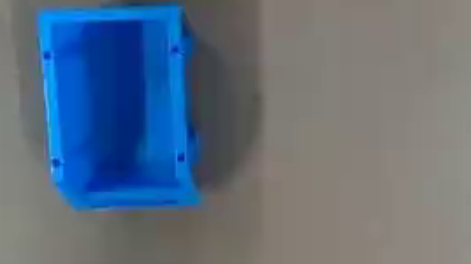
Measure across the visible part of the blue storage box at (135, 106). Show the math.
Actual span ~ 11.3 cm
Edges: (46, 111), (186, 104)
Span in the image = sqrt((186 - 46)**2 + (111 - 104)**2) = 140 px
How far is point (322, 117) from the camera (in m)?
0.627
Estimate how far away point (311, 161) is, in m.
0.632
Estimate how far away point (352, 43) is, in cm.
61.8
